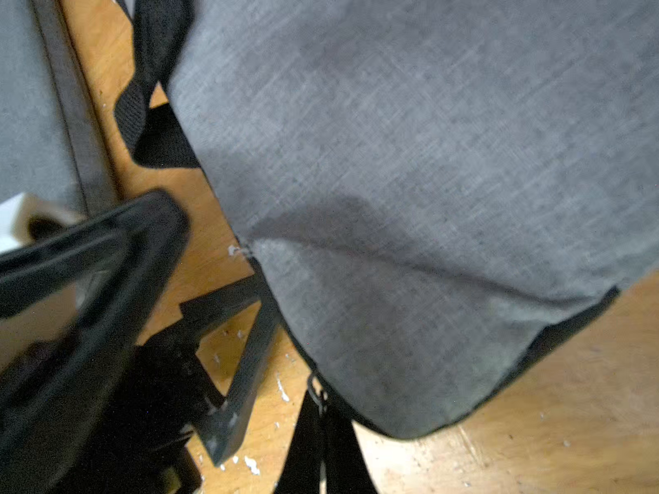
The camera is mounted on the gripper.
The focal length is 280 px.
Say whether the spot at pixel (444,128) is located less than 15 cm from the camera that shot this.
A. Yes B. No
A.

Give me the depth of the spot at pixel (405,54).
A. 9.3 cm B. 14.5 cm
A.

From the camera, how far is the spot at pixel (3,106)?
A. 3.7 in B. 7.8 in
B.

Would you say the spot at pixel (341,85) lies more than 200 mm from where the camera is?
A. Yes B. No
B.

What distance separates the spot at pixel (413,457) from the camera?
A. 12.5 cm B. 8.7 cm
A.

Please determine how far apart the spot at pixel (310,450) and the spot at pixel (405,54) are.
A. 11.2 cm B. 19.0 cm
A.

